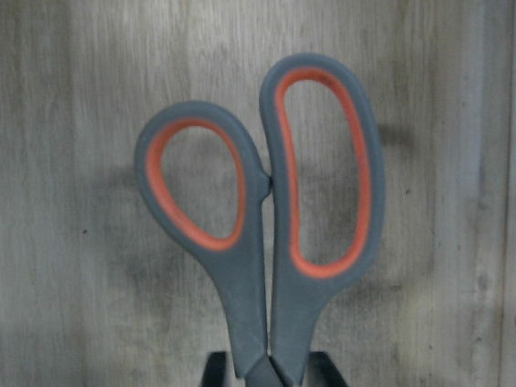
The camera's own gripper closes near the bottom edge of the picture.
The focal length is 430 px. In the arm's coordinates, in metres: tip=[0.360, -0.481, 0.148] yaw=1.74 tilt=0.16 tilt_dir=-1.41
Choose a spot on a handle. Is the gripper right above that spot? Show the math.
Handle: pixel (232, 261)
Where the gripper would land: (267, 375)
Error right in the picture: about -0.008 m
Error up in the picture: about 0.048 m
Picture right, in the arm's axes = (cos(yaw), sin(yaw)) = (cos(1.74), sin(1.74)) = (-0.168, 0.986)
Picture up, in the arm's axes = (-sin(yaw), cos(yaw)) = (-0.986, -0.168)
Move = error right * picture right + error up * picture up = -0.008 * (-0.168, 0.986) + 0.048 * (-0.986, -0.168) = (-0.046, -0.016) m
Goal = tip + move = (0.360, -0.481) + (-0.046, -0.016) = (0.314, -0.497) m
Distance to move = sqrt((-0.046)^2 + (-0.016)^2) = 0.049 m
Lined up (within 0.02 m)? 0.049 >= 0.02, so no
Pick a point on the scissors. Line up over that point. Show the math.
Scissors: pixel (304, 285)
Where the gripper would land: (267, 375)
Error right in the picture: about 0.014 m
Error up in the picture: about 0.039 m
Picture right, in the arm's axes = (cos(yaw), sin(yaw)) = (cos(1.74), sin(1.74)) = (-0.168, 0.986)
Picture up, in the arm's axes = (-sin(yaw), cos(yaw)) = (-0.986, -0.168)
Move = error right * picture right + error up * picture up = 0.014 * (-0.168, 0.986) + 0.039 * (-0.986, -0.168) = (-0.041, 0.007) m
Goal = tip + move = (0.360, -0.481) + (-0.041, 0.007) = (0.319, -0.474) m
Distance to move = sqrt((-0.041)^2 + 0.007^2) = 0.042 m
Lined up to begin with (within 0.02 m)? 0.042 >= 0.02, so no
